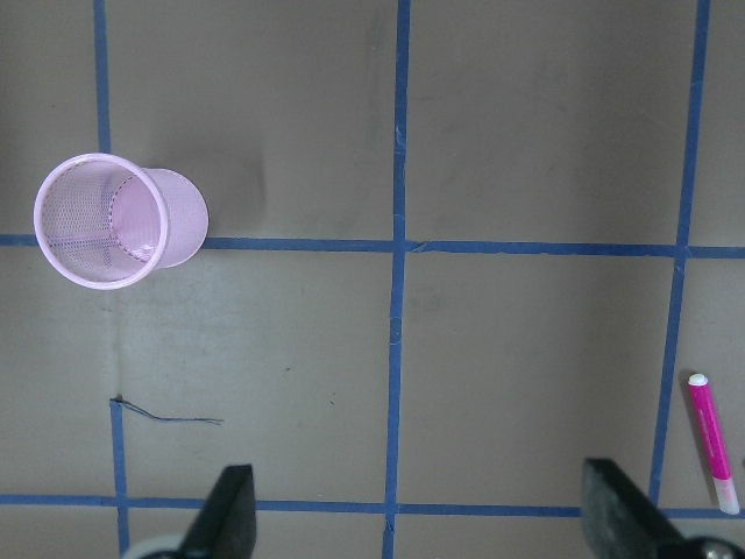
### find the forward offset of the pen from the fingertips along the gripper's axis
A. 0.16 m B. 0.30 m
B.

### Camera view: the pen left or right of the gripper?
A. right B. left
A.

